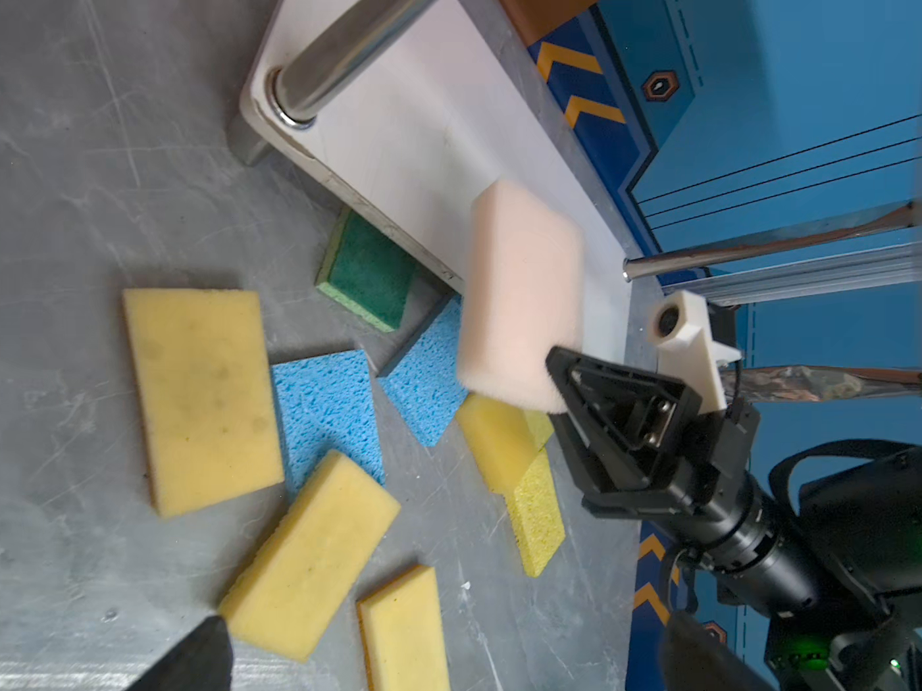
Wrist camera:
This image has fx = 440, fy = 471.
> Should you shift left or right to be lined up with the pale pink sponge located at <523, 289>?
Right.
> For alignment with the dark green sponge located at <369, 267>, how should the TCP move across and up or down in its own frame? Measure in inches.
Left: 2.2 in and up: 0.5 in.
> Operator check: the yellow sponge located at <286, 596> left or right of TCP?
Left.
> Tell me the sideways offset of the light blue sponge located at <418, 380> relative to the end effector. Measure in inches.
Left: 0.8 in.
> in the cam frame, jaws up or down toward the pale pink sponge located at <523, 289>
Up.
> gripper pushed 4 in where it points... still short of the light blue sponge located at <418, 380>? Write 1 for yes and 0 for no.
1
